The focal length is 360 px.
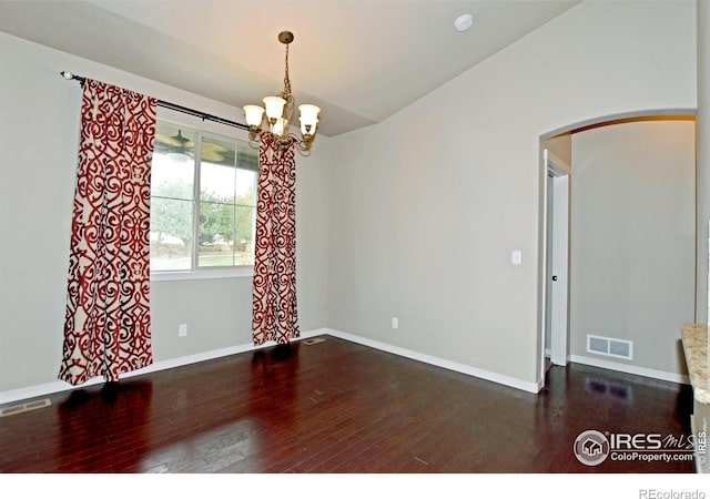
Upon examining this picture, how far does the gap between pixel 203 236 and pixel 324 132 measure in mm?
2158

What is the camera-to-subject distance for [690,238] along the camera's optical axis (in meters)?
3.42

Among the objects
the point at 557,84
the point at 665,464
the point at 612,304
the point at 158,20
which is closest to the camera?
the point at 665,464

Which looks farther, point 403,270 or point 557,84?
point 403,270

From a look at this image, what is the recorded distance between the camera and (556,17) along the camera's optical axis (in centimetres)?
312

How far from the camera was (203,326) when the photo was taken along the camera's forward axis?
3840mm

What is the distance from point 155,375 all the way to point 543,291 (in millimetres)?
3728

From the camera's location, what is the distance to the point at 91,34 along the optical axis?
8.78ft

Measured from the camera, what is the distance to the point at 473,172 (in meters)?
3.63

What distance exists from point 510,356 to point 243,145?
3671 millimetres

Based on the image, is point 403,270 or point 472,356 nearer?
point 472,356

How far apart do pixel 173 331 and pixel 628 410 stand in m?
4.12

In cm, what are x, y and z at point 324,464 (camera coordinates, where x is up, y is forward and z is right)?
(-125, 206, -18)

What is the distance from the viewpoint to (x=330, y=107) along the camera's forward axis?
398 cm

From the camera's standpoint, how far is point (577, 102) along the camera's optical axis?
301 centimetres

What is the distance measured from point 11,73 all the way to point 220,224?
2007 mm

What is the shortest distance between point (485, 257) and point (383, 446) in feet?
6.76

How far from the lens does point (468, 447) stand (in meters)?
2.25

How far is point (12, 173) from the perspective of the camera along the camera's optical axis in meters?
2.73

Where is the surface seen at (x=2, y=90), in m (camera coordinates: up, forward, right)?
(1.20, 2.68, -2.66)

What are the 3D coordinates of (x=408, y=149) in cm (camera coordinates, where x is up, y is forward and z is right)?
(118, 419, 63)

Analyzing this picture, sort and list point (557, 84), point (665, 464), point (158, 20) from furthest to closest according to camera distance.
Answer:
point (557, 84) → point (158, 20) → point (665, 464)
